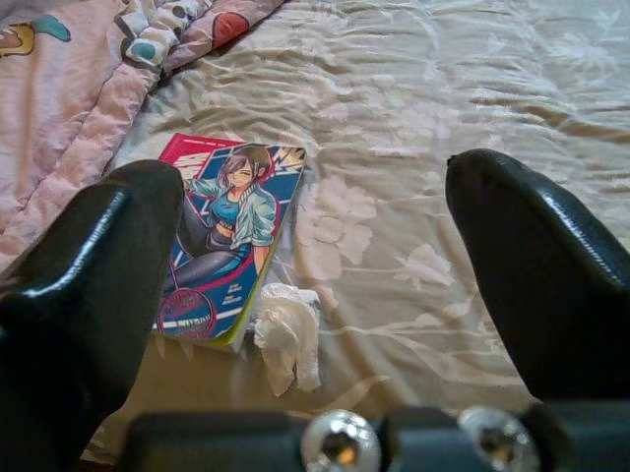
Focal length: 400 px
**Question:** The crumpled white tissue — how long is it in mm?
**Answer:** Around 74 millimeters long.

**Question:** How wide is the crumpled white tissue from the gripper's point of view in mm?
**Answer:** It's about 45 millimeters across.

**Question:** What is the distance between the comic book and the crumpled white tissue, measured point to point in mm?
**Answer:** Roughly 97 millimeters.

